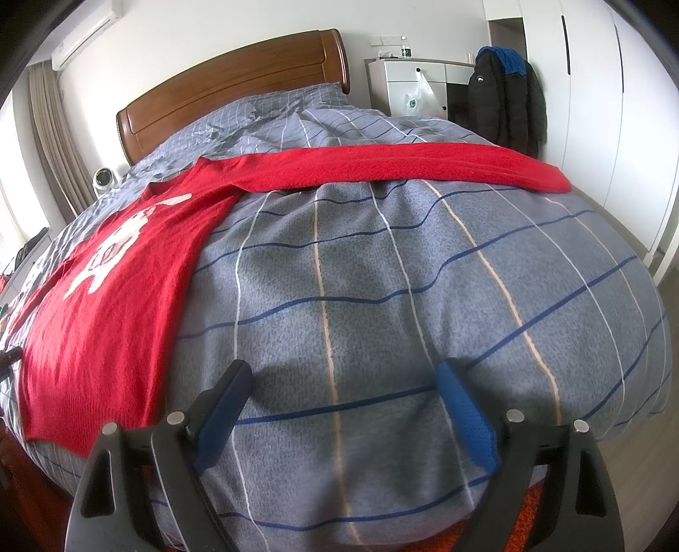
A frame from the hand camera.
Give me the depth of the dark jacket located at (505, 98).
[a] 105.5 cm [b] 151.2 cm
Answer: [a] 105.5 cm
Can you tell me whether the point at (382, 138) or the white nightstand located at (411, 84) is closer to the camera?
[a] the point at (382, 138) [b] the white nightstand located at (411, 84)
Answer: [a] the point at (382, 138)
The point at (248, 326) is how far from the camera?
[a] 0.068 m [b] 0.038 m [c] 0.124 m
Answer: [c] 0.124 m
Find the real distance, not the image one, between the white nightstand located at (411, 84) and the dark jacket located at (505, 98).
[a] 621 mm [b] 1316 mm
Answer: [a] 621 mm
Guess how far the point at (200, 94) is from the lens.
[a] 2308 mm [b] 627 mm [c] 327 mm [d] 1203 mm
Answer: [d] 1203 mm
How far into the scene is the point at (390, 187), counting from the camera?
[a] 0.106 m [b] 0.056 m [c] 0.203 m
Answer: [c] 0.203 m
